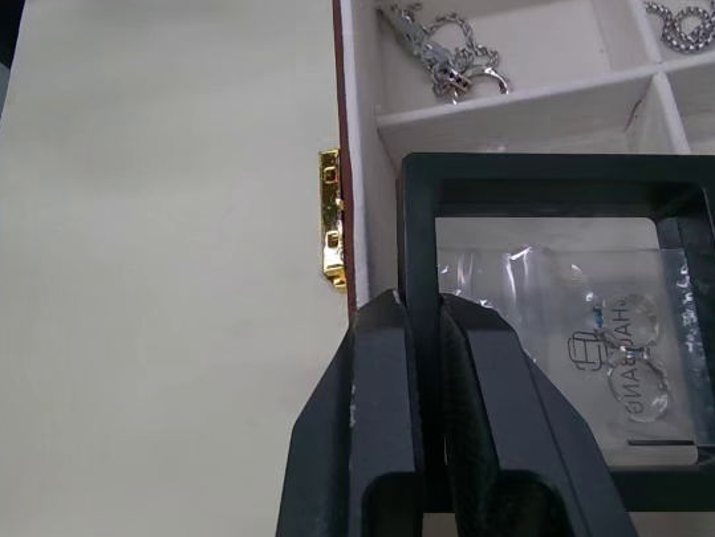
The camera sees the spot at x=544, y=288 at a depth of 105mm.
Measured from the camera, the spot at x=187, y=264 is 186mm away.
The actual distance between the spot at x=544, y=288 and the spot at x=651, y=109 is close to 71mm.
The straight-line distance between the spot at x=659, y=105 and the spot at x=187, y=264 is 156mm.
